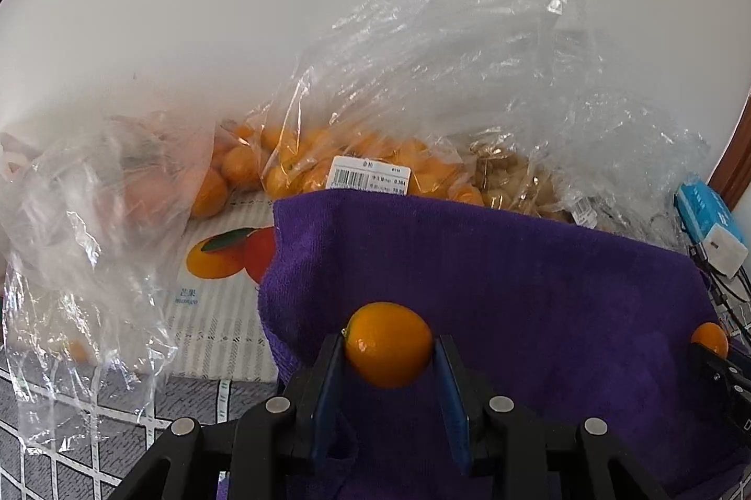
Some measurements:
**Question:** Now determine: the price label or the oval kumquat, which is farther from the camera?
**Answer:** the price label

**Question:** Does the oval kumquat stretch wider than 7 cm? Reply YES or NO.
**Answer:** NO

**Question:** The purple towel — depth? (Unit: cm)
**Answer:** 20.4 cm

